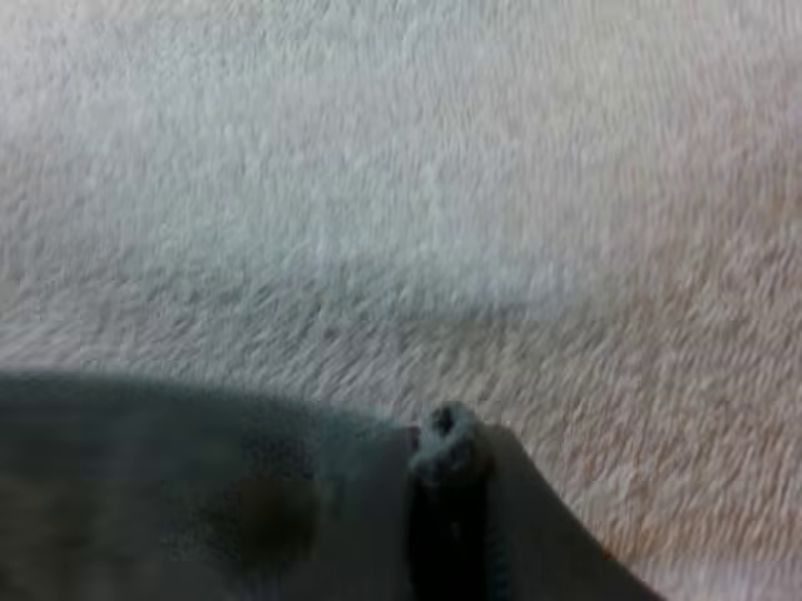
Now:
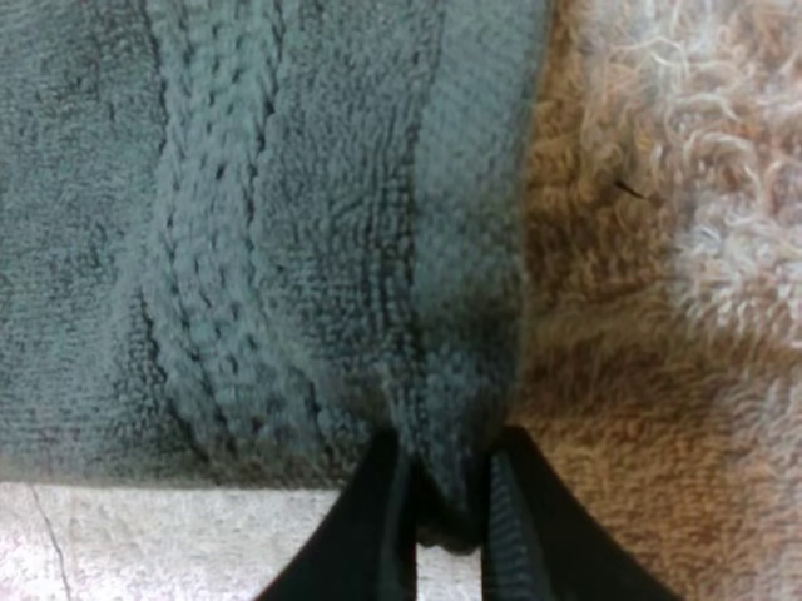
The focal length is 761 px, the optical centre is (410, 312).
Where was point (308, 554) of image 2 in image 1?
on the gripper
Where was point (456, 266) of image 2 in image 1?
out of view
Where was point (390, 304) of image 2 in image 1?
out of view
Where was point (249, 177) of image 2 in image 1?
out of view
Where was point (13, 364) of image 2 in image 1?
out of view
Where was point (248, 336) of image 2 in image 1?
out of view
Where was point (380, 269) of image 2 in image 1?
out of view
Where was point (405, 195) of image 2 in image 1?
out of view
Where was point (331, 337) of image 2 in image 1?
out of view
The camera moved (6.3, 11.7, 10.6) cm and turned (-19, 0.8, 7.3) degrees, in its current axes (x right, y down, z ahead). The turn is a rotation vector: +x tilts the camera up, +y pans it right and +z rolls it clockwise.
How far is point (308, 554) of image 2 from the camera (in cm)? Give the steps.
Match in image 1: it moves with the camera, so can't triangulate
Estimated depth ≈ 7.7 cm
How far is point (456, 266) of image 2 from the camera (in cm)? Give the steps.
Match in image 1: out of view, so can't triangulate
Estimated depth ≈ 11.9 cm
